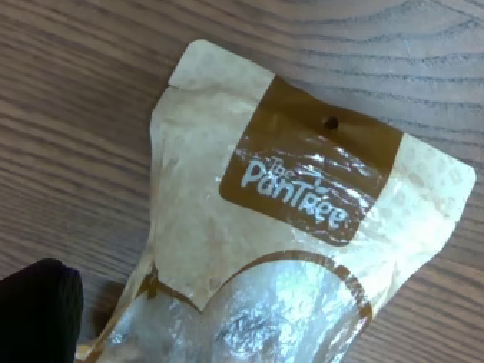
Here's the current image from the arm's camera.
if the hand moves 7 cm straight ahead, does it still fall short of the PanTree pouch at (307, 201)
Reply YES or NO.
YES
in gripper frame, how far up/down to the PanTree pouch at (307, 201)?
down by 5.6 cm
